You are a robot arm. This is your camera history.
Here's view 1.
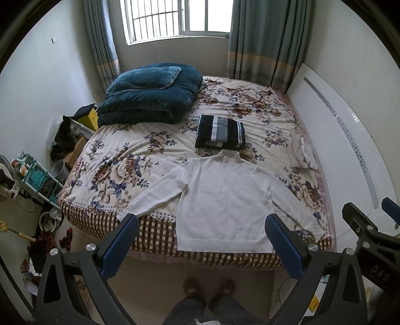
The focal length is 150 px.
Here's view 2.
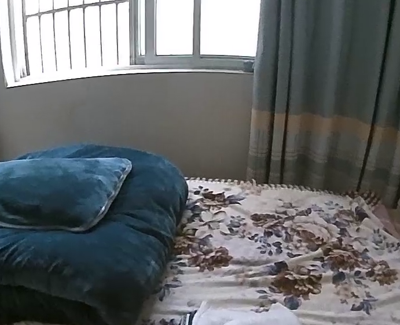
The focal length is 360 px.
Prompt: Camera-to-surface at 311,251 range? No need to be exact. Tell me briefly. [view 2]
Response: 45 inches, roughly.

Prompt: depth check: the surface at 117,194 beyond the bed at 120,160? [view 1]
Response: no

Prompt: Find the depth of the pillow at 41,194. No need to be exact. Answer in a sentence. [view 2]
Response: I'd say 39 inches.

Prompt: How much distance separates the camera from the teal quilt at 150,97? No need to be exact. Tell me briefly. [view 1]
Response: Approximately 37 inches.

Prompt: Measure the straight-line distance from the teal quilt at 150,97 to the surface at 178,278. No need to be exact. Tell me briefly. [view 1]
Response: ~50 inches

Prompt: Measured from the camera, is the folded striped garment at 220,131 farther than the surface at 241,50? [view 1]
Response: no

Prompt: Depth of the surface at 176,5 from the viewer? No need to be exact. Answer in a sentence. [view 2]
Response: I'd estimate 68 inches.

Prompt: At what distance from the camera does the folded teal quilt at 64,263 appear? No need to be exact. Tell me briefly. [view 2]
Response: 31 inches.

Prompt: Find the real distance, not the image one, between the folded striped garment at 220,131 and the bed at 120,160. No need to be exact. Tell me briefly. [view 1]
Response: 26 inches or so.

